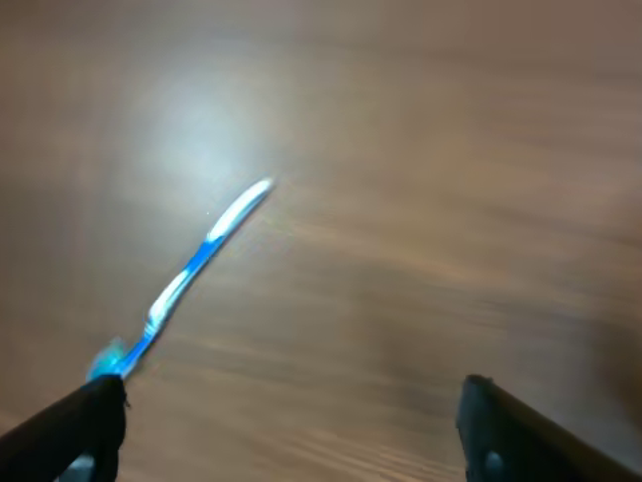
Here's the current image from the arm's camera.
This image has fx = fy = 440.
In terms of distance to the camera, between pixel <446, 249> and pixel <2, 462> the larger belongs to pixel <446, 249>.
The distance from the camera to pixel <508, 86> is 0.285 metres.
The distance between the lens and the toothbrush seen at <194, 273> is 0.302 metres.
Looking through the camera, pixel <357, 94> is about 0.291 metres away.
